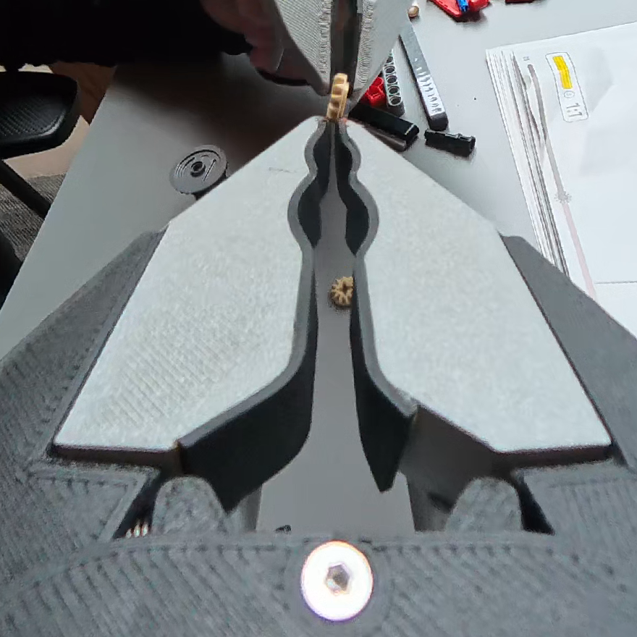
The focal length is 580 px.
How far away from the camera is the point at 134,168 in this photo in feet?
1.03

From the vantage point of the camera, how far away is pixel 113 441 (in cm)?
7.0

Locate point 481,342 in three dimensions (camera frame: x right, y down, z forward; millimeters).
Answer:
(22, 2, 79)

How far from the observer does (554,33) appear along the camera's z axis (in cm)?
27.3

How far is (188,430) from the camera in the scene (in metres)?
0.07

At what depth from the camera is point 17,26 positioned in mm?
358

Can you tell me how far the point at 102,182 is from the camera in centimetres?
31.7

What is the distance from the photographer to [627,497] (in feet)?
0.21

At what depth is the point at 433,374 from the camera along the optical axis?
7.6cm

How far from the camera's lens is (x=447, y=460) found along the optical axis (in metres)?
0.07
